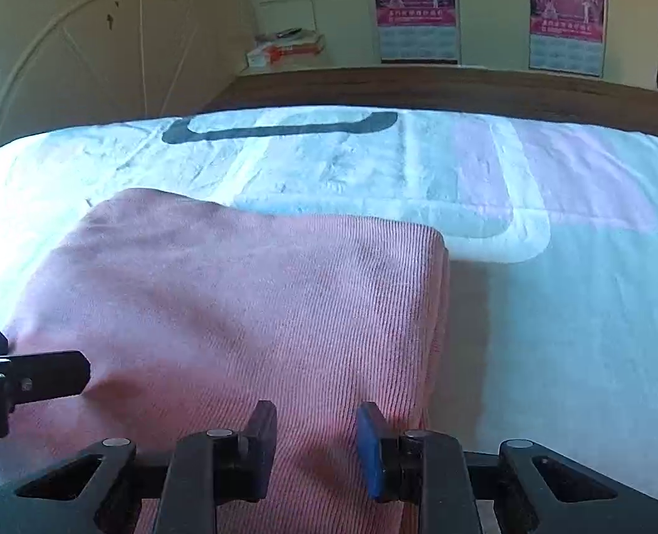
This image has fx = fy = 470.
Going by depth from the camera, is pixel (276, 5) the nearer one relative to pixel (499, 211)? nope
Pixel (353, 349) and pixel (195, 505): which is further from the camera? pixel (353, 349)
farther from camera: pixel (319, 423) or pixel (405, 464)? pixel (319, 423)
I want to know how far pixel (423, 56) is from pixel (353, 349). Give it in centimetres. 233.1
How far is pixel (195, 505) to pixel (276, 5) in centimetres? 253.0
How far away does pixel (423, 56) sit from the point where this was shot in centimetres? 218.1
